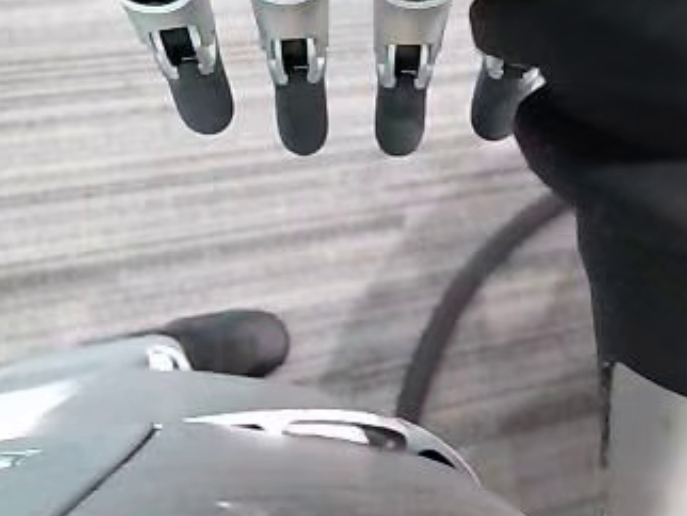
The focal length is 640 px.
Relative to the camera, the spot at column 265, row 369 sits at a depth of 56.8 cm.
Relative to the camera, the spot at column 310, row 316 sits at a depth of 58.8 cm.
Relative to the camera, the spot at column 229, row 271 sits at a depth of 58.4 cm.
Relative to the camera, the spot at column 382, row 508 sits at a depth of 11.6 cm.
Relative to the camera, the spot at column 205, row 453 sits at a depth of 14.5 cm.
